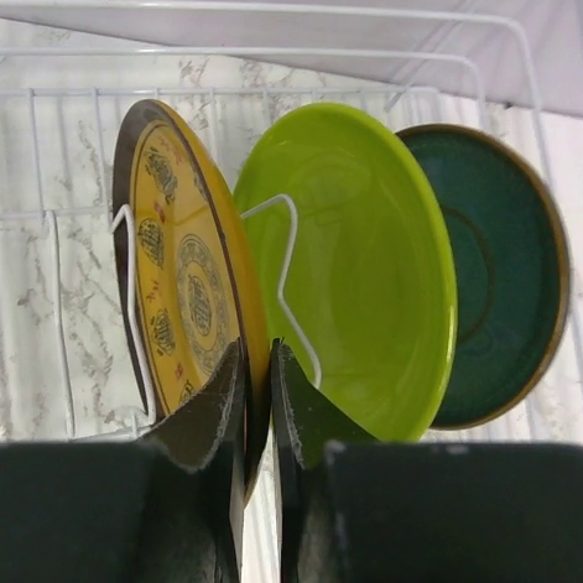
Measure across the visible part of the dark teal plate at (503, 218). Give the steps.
Actual size ≈ 11.3 cm
Edge pixels: (475, 130), (509, 409)
Apparent size = √((509 - 475)² + (409 - 130)²) = 281 px
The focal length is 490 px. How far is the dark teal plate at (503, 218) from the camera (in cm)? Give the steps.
Distance from the camera = focal length × actual size / apparent size = 490 × 11.3 / 281 = 19.7 cm
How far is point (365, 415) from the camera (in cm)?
17.4
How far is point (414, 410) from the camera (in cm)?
15.6
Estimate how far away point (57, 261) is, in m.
0.252
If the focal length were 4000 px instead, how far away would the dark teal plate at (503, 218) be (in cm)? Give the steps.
Distance from the camera = focal length × actual size / apparent size = 4000 × 11.3 / 281 = 160.9 cm
